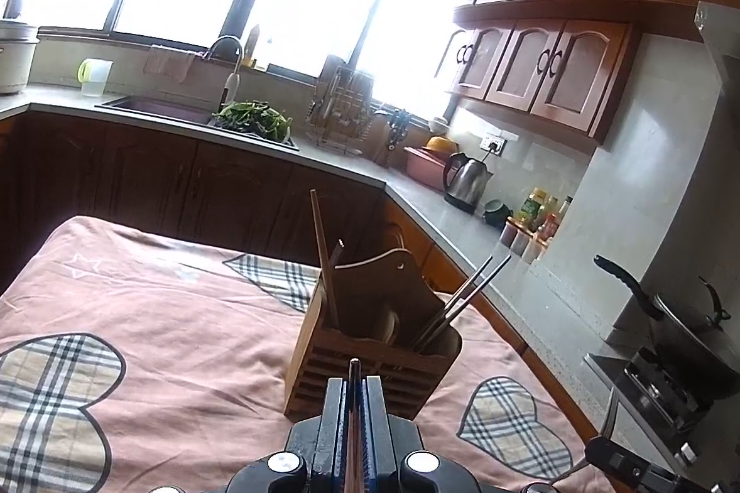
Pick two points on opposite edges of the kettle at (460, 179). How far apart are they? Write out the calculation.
True span ~ 19.3 cm
Edge pixels: (443, 171), (483, 191)
Span in pixels = sqrt((483 - 443)**2 + (191 - 171)**2) = 45 px
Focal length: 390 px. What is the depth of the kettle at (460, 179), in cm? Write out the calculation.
Depth = focal length * true span / span in pixels = 390 * 19.3 / 45 = 167.3 cm
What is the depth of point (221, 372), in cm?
39.7
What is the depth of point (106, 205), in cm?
121.5
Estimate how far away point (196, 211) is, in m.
1.339
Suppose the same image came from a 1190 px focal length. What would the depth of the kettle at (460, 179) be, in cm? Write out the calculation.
Depth = focal length * true span / span in pixels = 1190 * 19.3 / 45 = 510.4 cm
